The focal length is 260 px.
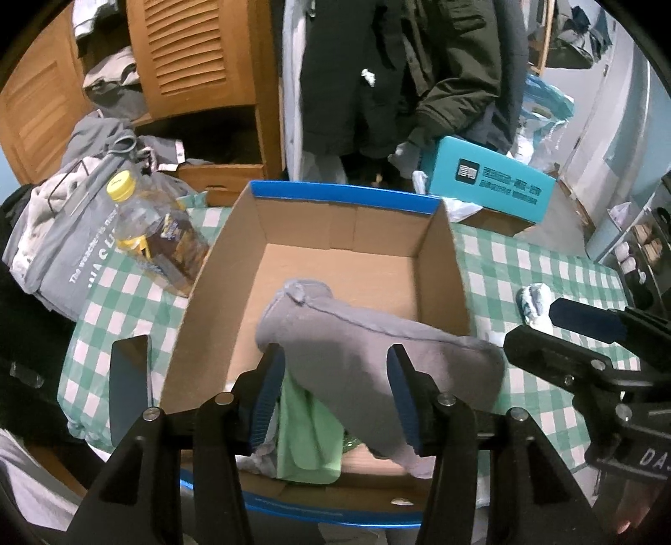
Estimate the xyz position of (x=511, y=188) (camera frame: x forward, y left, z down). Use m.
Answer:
(0.459, -0.408, -0.216)

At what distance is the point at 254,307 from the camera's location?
30.7 cm

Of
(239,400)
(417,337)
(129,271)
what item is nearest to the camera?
(239,400)

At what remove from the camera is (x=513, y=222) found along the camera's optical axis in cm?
54.1

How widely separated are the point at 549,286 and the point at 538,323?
0.412ft

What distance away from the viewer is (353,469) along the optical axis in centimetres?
21.0

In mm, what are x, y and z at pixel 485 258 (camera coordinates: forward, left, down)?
(352, -238, -37)

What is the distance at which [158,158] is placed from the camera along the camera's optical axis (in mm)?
664

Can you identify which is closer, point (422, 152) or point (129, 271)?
point (129, 271)

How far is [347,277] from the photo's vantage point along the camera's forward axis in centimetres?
33.3

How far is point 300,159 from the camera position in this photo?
2.059ft

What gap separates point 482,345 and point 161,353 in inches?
13.86

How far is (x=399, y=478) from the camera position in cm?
20.3

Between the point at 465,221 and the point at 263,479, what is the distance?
622 millimetres

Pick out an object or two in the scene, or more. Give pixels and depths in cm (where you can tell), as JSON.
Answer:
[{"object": "grey fleece slipper sock", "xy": [360, 348], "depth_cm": 18.5}, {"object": "black phone", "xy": [127, 385], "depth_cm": 23.6}, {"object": "wooden wardrobe", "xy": [188, 50]}, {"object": "cardboard box", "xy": [335, 234], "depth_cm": 32.8}, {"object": "yellow cap", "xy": [121, 186]}, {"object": "light green cloth", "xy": [305, 436], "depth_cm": 20.5}]

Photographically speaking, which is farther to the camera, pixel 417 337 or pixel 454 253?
pixel 454 253

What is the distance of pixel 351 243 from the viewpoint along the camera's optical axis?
0.340m

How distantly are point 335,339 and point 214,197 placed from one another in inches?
32.24
